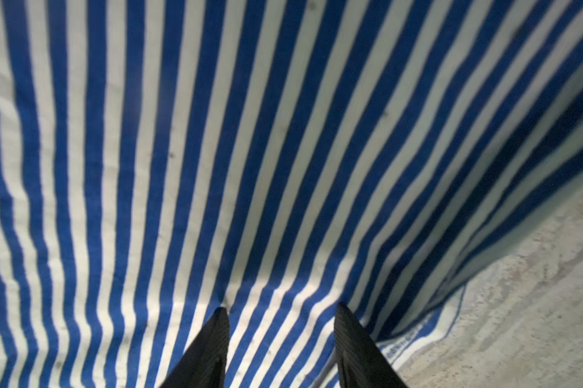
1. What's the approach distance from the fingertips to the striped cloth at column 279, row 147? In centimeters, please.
1.1
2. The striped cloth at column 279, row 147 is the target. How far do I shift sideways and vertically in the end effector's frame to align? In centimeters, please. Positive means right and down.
[0.1, -6.3]
